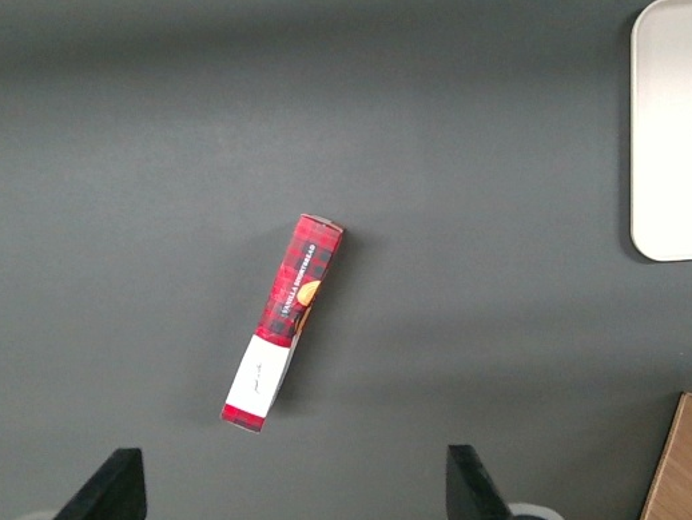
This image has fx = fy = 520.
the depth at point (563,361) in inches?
roughly 22.0 inches
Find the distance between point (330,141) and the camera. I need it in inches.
roughly 21.1 inches
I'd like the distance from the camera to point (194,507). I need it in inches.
roughly 22.5 inches
